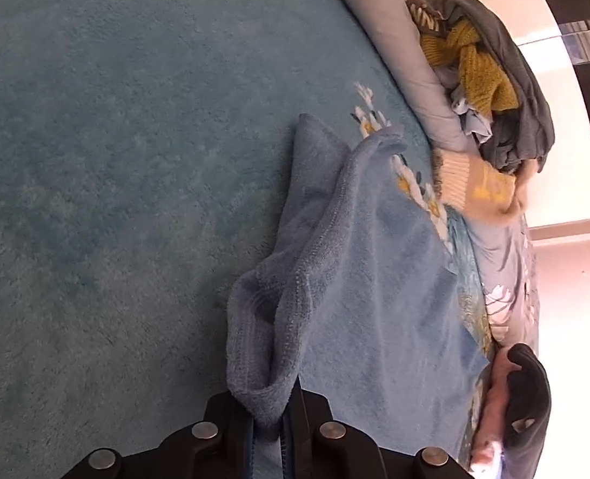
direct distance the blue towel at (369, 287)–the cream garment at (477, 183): 34.0 cm
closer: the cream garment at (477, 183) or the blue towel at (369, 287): the blue towel
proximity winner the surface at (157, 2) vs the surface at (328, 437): the surface at (328, 437)
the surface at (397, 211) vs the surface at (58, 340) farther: the surface at (397, 211)
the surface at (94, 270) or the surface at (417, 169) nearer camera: the surface at (94, 270)
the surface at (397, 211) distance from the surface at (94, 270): 20.8 cm
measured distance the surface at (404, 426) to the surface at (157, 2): 30.6 cm
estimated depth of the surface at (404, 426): 20.2 cm
